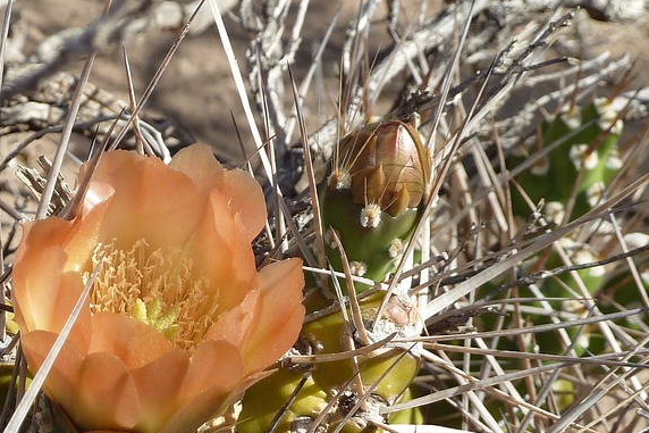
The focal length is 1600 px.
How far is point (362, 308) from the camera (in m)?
0.251
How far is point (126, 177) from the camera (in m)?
0.235
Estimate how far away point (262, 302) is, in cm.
22.2
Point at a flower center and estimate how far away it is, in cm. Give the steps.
Pixel: (153, 290)
Opposite edges: (90, 257), (212, 322)
Size in the image = √((212 − 90)² + (322 − 257)²) = 138 px
Real size ≈ 2.0 cm
Depth = focal length × real size ÷ size in the image = 1600 × 2.0 ÷ 138 = 23.2 cm
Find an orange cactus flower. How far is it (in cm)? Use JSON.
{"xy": [156, 299], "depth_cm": 23.4}
